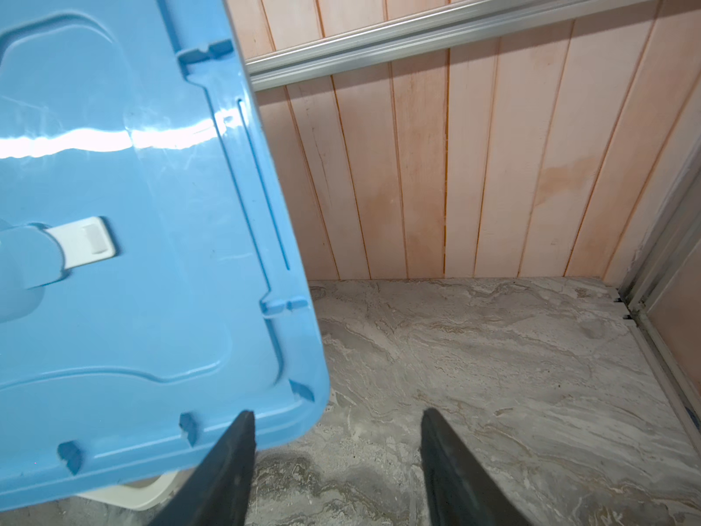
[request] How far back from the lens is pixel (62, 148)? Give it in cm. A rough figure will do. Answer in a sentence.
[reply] Pixel (62, 148) lies at roughly 12 centimeters from the camera.
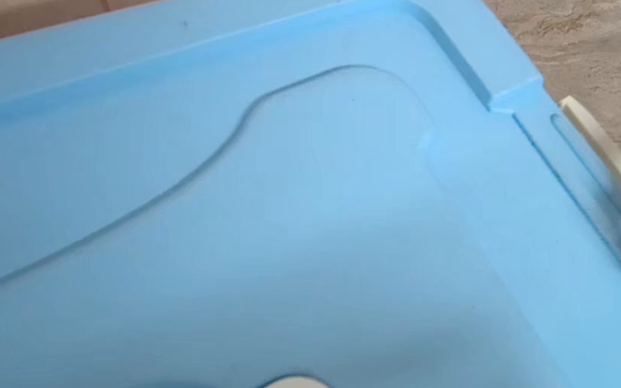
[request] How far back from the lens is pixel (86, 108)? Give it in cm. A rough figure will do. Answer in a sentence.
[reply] Pixel (86, 108) lies at roughly 15 centimeters from the camera.
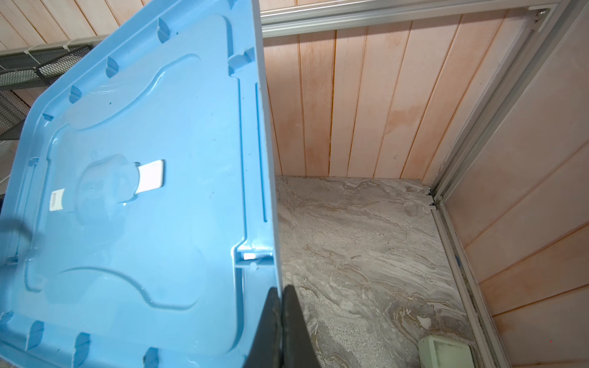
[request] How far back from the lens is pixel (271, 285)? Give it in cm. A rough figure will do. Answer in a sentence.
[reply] Pixel (271, 285) lies at roughly 9 centimeters from the camera.
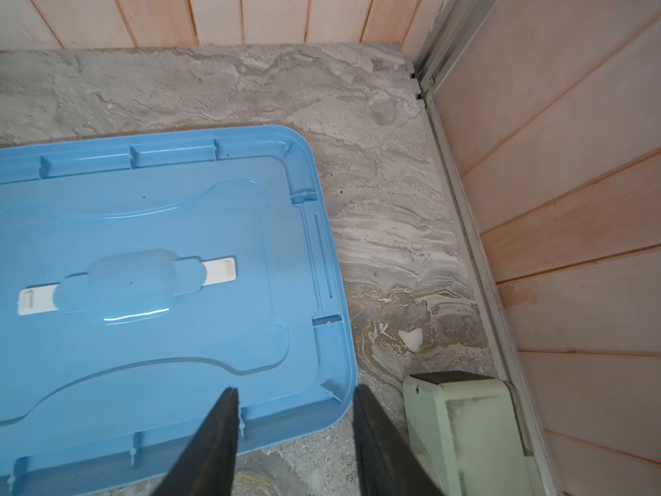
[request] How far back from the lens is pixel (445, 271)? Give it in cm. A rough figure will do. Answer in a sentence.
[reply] Pixel (445, 271) lies at roughly 28 centimeters from the camera.
